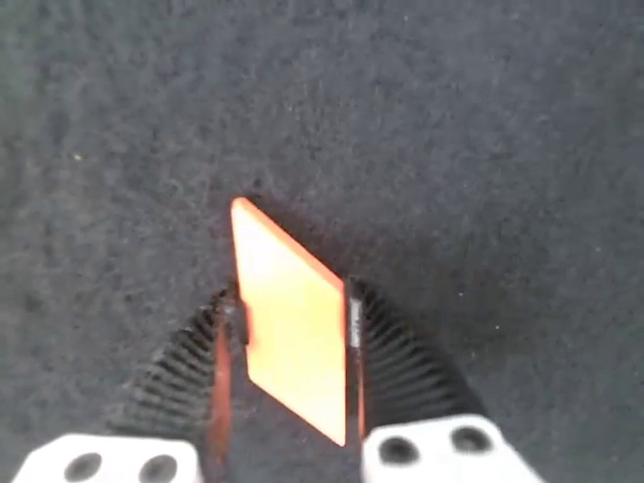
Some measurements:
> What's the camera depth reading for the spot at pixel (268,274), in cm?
about 11.0 cm
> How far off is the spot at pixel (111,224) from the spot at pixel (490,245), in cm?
about 9.3 cm
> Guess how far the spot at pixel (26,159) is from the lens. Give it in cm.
about 10.3 cm
